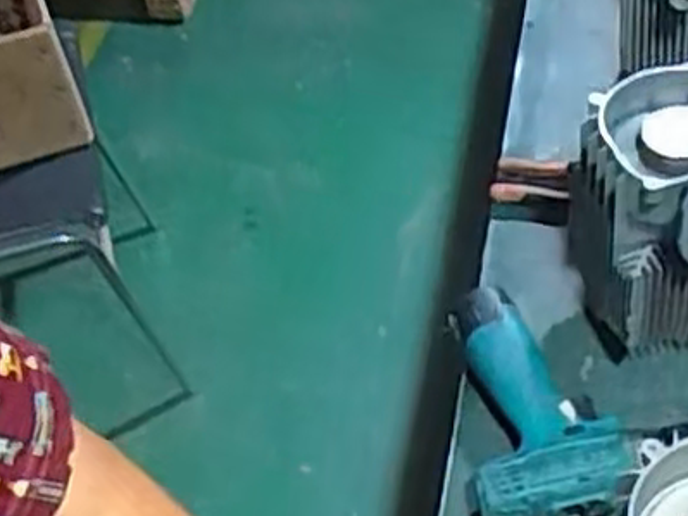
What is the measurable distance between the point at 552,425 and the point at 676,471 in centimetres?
21.0

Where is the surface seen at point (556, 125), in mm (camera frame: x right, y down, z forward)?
(212, -133, 1117)

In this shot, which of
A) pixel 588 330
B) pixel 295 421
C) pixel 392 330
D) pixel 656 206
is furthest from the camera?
pixel 392 330

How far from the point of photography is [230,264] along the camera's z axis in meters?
2.021

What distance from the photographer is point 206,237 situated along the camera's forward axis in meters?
2.048

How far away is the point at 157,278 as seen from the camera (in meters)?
1.985

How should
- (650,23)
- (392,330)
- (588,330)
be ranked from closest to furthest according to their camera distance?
1. (588,330)
2. (650,23)
3. (392,330)

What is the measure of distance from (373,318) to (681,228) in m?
1.164

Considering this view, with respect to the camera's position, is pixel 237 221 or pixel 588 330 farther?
pixel 237 221

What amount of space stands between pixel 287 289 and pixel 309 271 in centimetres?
5.3

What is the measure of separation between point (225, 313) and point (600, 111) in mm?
1236

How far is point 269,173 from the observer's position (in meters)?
2.099

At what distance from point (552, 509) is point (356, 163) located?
4.569 feet

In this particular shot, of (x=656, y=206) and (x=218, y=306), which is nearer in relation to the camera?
(x=656, y=206)

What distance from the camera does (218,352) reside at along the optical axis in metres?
1.904

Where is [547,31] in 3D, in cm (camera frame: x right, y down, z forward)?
(21.5, -23.9, 118.1)

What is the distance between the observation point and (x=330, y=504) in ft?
5.296

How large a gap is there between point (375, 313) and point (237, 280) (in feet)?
0.862

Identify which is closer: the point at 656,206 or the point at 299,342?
the point at 656,206

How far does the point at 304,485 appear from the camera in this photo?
5.321ft

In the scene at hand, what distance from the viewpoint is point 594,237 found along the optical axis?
97.2 cm

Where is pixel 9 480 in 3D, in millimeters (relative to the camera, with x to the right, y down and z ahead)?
(-103, 69, 361)

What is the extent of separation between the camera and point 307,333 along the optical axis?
6.265 feet
